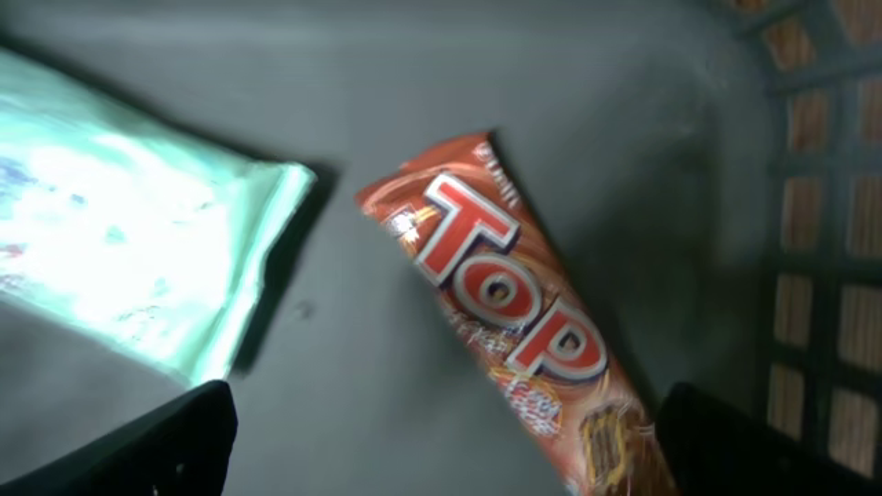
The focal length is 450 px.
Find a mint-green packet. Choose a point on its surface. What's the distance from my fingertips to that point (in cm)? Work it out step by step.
Where the fingertips would meet: at (439, 406), depth ≈ 9.5 cm
Mint-green packet: at (145, 215), depth ≈ 13.9 cm
Ahead = object depth − fingertip depth = 13.9 − 9.5 = 4.4 cm
Right of the fingertips ≈ -9.3 cm
Down from the fingertips ≈ -4.4 cm
Straight-line distance = √(ahead² + right² + down²) = √(4.4² + (-9.3)² + (-4.4)²) = 11.2 cm
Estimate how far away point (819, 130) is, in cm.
15.5
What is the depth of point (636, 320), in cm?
18.1
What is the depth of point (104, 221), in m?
0.138
